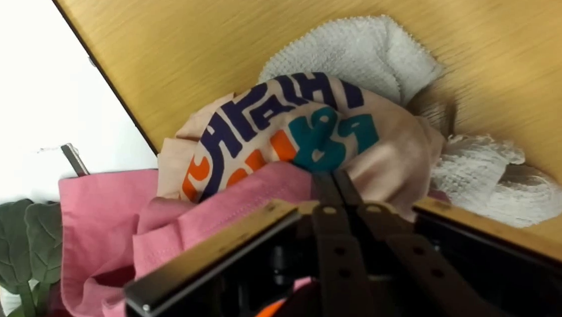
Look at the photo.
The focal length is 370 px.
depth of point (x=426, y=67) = 269 millimetres
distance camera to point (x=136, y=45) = 295 millimetres
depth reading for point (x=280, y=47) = 285 millimetres
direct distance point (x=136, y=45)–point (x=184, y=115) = 68 millimetres
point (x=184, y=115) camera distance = 315 millimetres
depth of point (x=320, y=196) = 144 millimetres
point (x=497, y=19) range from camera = 264 millimetres
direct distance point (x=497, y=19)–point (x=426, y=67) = 58 millimetres
